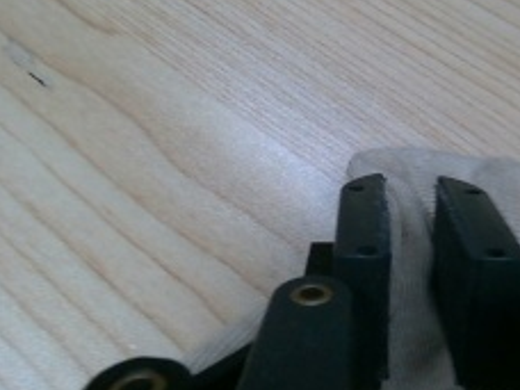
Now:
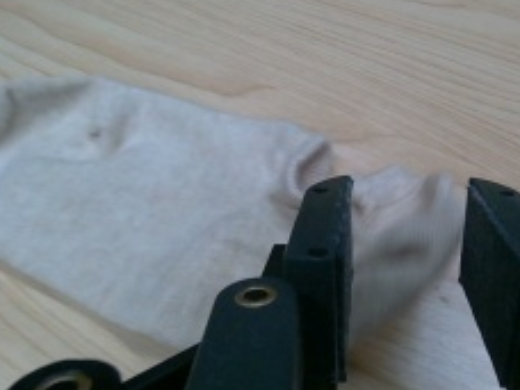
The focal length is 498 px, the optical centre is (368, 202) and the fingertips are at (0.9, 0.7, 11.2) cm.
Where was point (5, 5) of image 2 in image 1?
[84, 74]
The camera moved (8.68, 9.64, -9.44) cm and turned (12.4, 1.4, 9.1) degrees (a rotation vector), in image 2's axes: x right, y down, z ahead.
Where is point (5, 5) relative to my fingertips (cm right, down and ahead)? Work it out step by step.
In image 1: (84, 74)
Lens distortion: small
Without the rotation = (84, 74) rotated by (-12.4, -1.4, -9.1) degrees = (66, 230)
Shift in y = 230 - 5 = 225 px
Pixels from centre = 230 - 202 = 28 px
Depth = (focal length * move down - pixels from centre * move ahead) / shift = (498 * 9.64 - 28 * (-9.44)) / 225 = (4800.72 - (-264.32)) / 225 = 5065.04 / 225 = 22.5 cm
Right of the camera: about -16.6 cm
Down from the camera: about -9.0 cm
From the fingertips = (right, down, depth) - fingertips = (-16.6, -9.0, 22.5) - (0.9, 0.7, 11.2) = (-17.5, -9.7, 11.3) cm
Is that point where the fingertips would close? no
